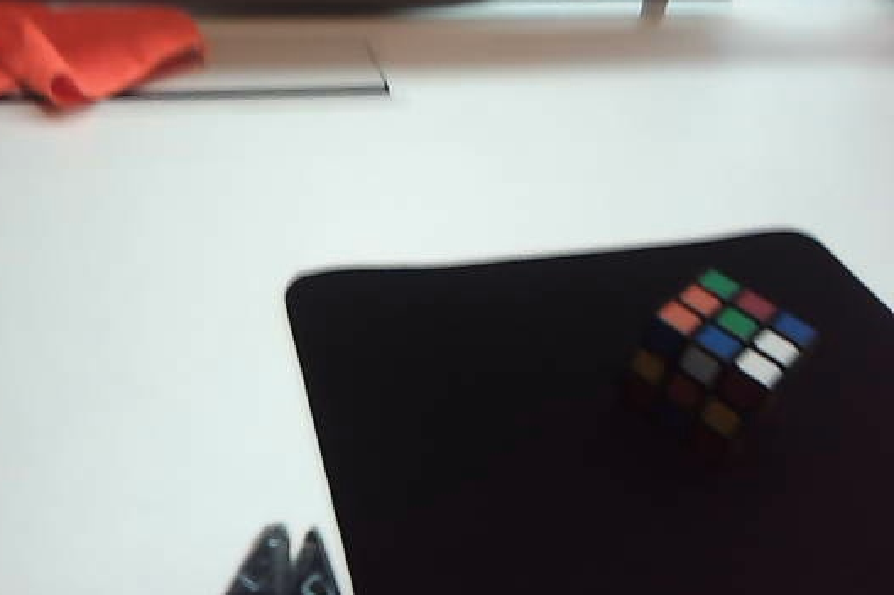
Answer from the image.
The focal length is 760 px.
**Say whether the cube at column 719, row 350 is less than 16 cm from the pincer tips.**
No.

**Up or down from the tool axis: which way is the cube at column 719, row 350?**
Down.

